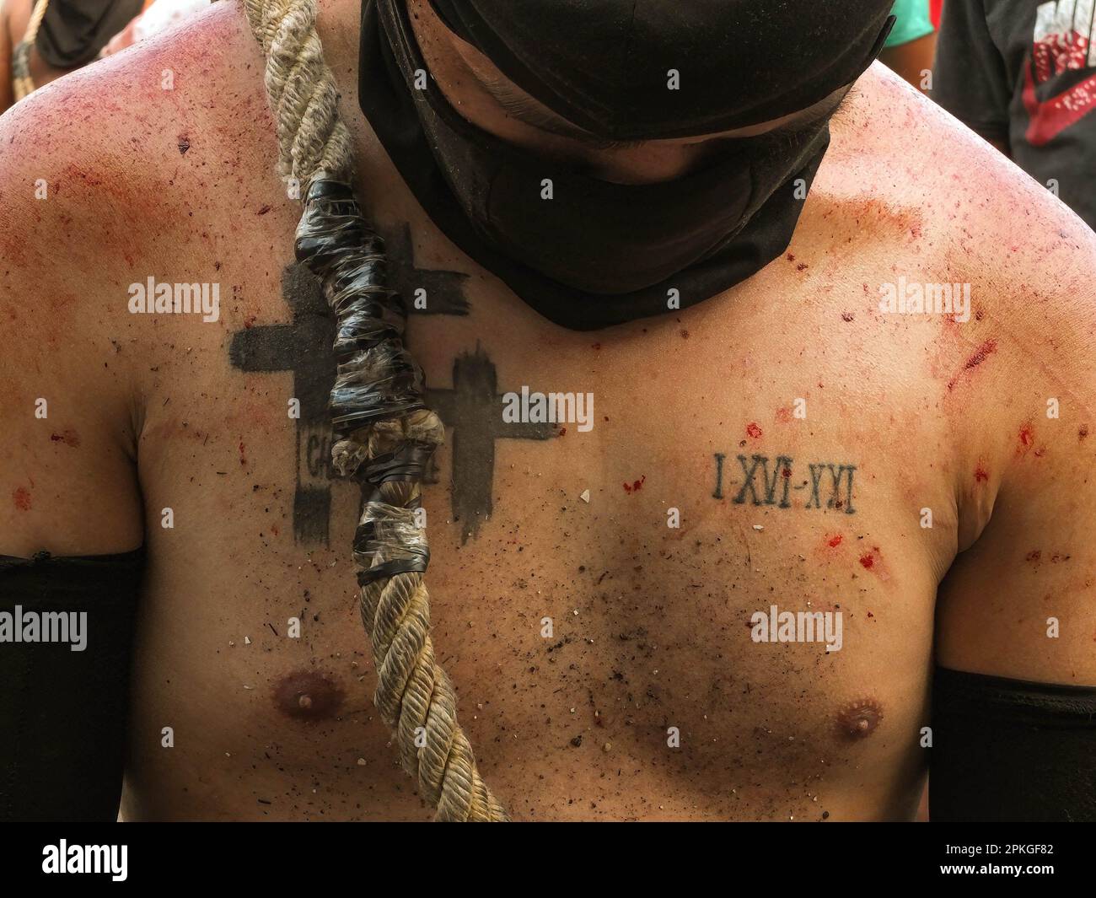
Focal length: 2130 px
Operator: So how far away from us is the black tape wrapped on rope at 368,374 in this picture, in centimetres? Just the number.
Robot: 85.6
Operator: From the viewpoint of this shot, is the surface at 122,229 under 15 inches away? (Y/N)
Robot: N
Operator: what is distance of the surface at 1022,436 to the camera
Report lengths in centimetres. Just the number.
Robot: 93.3
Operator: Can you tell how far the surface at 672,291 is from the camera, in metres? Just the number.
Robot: 0.892
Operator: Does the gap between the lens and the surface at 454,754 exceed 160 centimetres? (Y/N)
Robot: N
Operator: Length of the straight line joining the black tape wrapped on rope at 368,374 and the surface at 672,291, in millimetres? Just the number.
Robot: 134
